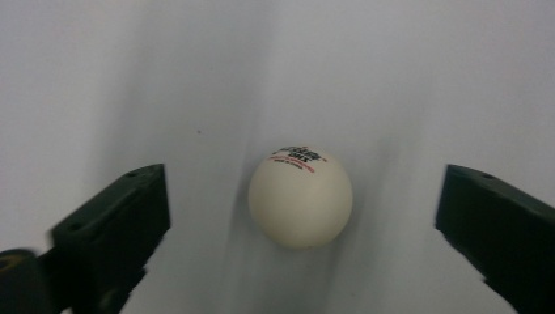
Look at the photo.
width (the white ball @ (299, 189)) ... 38 mm
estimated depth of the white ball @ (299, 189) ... 97 mm
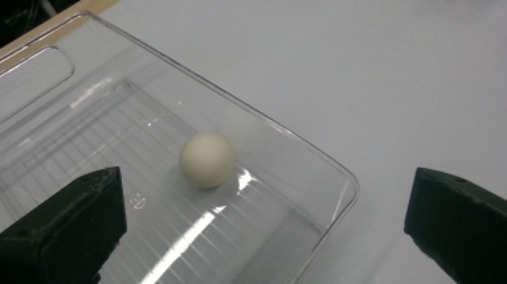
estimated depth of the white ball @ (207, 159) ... 214 mm
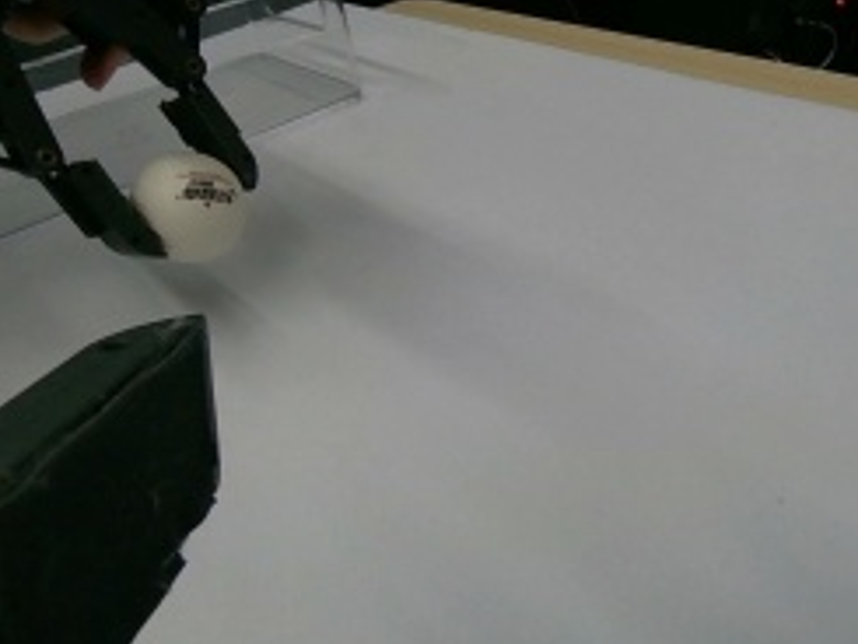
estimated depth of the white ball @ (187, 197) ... 262 mm
